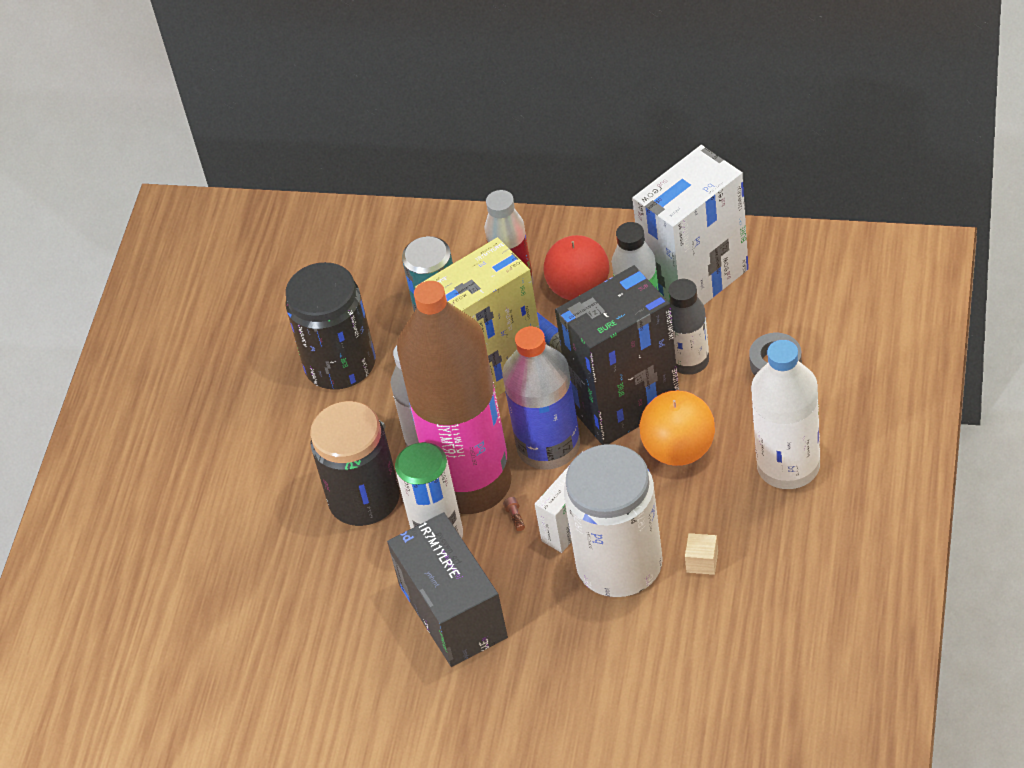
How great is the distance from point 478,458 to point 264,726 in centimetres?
34.8

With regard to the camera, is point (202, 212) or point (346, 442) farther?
point (202, 212)

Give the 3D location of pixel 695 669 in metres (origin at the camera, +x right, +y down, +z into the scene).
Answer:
(0.183, 0.285, 2.482)

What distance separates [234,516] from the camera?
8.754ft

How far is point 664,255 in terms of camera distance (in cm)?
269.6

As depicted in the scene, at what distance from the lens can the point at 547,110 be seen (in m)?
3.04

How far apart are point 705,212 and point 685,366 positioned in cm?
17.0

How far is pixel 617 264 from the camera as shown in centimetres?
268.1

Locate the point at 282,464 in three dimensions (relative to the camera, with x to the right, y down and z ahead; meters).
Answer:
(-0.249, 0.087, 2.705)

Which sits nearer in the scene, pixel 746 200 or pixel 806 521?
pixel 806 521

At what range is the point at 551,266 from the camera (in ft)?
9.06

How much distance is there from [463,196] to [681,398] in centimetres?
68.7

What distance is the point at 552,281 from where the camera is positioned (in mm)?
2767

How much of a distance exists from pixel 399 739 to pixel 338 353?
458 mm

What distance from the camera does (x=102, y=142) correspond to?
392.2 centimetres

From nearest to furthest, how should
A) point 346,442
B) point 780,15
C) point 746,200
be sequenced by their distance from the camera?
1. point 346,442
2. point 780,15
3. point 746,200

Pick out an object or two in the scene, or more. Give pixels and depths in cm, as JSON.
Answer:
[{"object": "bottle", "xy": [688, 327], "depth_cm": 265.3}]

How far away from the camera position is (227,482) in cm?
269.8
